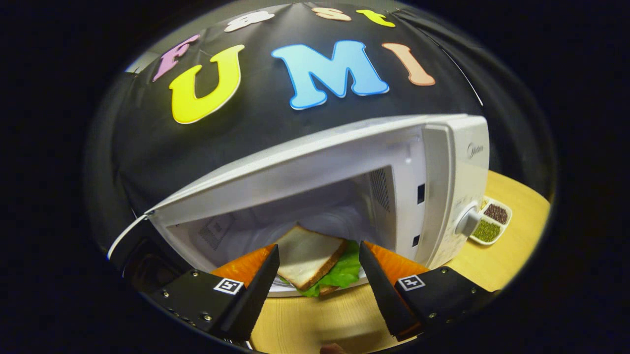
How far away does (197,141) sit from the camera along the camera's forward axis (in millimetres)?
371

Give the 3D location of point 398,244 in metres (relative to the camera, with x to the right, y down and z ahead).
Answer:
(0.099, 0.088, 0.157)

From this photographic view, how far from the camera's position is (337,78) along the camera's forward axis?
0.40 m

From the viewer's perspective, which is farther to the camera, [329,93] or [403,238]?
[329,93]

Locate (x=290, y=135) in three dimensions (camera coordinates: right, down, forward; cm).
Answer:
(-7.4, -14.3, 42.6)

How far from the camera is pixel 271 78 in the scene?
366 millimetres

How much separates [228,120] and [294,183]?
1.347 feet

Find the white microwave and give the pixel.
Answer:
(453, 167)

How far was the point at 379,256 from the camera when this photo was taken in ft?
0.36

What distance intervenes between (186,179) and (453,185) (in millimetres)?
619

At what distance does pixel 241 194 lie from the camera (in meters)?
0.11

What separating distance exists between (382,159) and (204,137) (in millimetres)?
485

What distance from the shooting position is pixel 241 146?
1.337 feet

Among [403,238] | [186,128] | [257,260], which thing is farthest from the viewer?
[186,128]

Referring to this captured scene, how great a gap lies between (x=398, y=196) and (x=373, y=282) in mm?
88

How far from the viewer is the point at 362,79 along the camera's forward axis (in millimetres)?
405

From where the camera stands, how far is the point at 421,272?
0.07 meters

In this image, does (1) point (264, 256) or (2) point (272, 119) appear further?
(2) point (272, 119)
